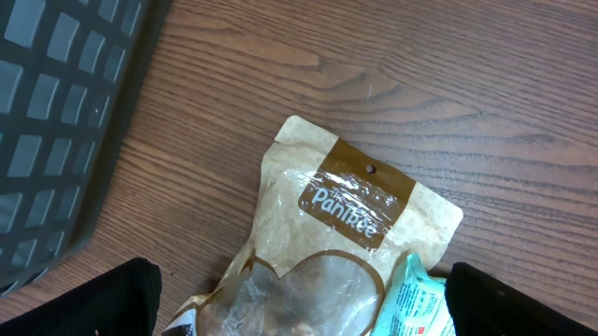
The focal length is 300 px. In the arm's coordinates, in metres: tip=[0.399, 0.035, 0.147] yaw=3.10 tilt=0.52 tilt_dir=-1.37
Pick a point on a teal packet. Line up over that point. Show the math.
Teal packet: pixel (414, 314)
Spot straight below the gripper: (321, 222)
Error right in the image ≈ 0.064 m
Error up in the image ≈ -0.059 m
Image right, in the arm's axes = (cos(yaw), sin(yaw)) = (cos(3.10), sin(3.10)) = (-0.999, 0.042)
Image up, in the arm's axes = (-sin(yaw), cos(yaw)) = (-0.042, -0.999)
Move = error right × image right + error up × image up = 0.064 × (-0.999, 0.042) + (-0.059) × (-0.042, -0.999) = (-0.061, 0.062) m
Goal = tip + move = (0.399, 0.035) + (-0.061, 0.062) = (0.338, 0.097) m
Distance to move = √((-0.061)² + 0.062²) = 0.087 m
Lined up to begin with (within 0.02 m)? 0.087 ≥ 0.02, so no
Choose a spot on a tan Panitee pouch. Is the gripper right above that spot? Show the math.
Tan Panitee pouch: pixel (348, 216)
Spot straight below the gripper: (321, 222)
Error right in the image ≈ 0.019 m
Error up in the image ≈ 0.005 m
Image right, in the arm's axes = (cos(yaw), sin(yaw)) = (cos(3.10), sin(3.10)) = (-0.999, 0.042)
Image up, in the arm's axes = (-sin(yaw), cos(yaw)) = (-0.042, -0.999)
Move = error right × image right + error up × image up = 0.019 × (-0.999, 0.042) + 0.005 × (-0.042, -0.999) = (-0.019, -0.004) m
Goal = tip + move = (0.399, 0.035) + (-0.019, -0.004) = (0.380, 0.031) m
Distance to move = √((-0.019)² + (-0.004)²) = 0.019 m
Lined up (within 0.02 m)? 0.019 < 0.02, so yes
